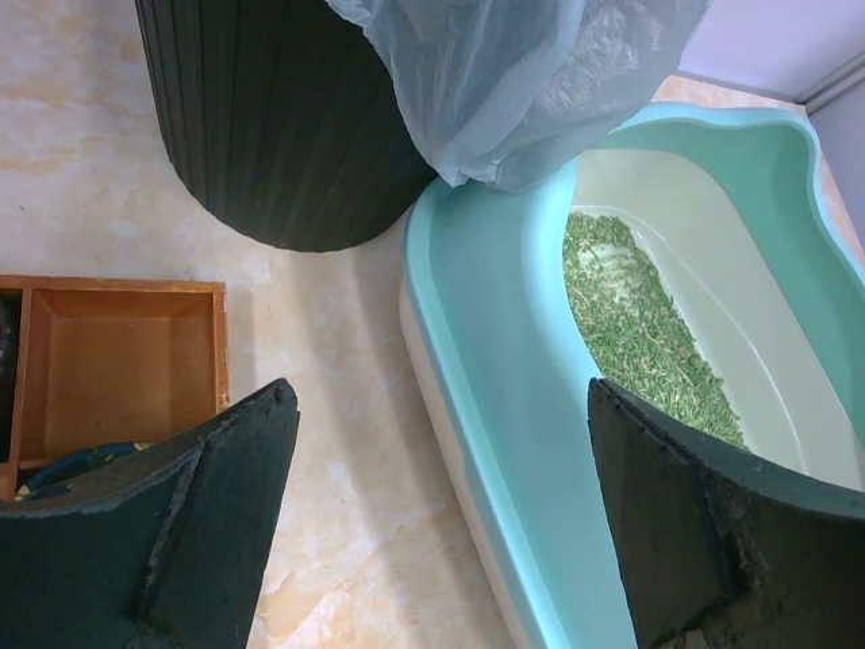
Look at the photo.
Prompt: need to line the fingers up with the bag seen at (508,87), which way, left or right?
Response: right

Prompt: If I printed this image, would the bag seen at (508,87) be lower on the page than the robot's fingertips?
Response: no

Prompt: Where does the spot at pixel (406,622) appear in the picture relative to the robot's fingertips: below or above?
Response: below

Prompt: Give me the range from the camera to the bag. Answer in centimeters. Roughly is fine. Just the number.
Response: 16

